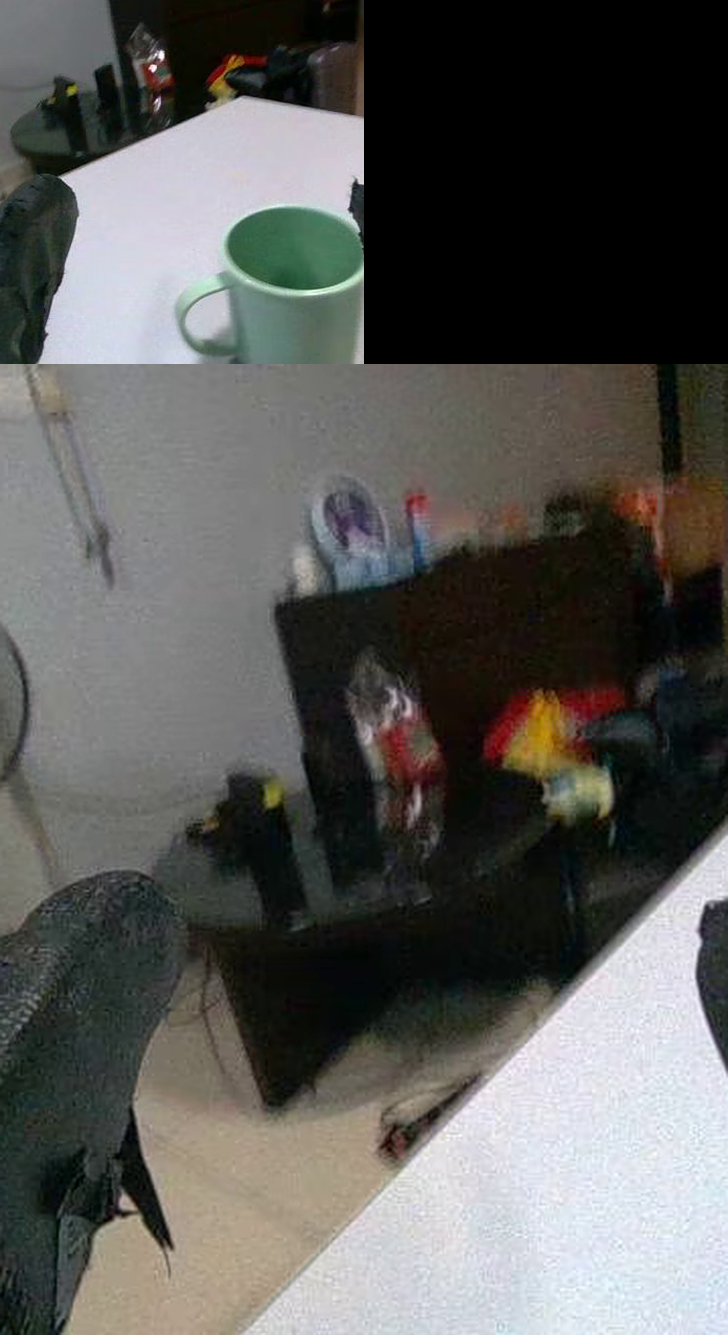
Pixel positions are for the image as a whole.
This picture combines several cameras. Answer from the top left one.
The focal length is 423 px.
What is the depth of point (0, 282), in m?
0.064
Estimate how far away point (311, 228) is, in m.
0.274
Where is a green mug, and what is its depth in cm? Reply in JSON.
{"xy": [295, 296], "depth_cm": 21.4}
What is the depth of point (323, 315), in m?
0.217
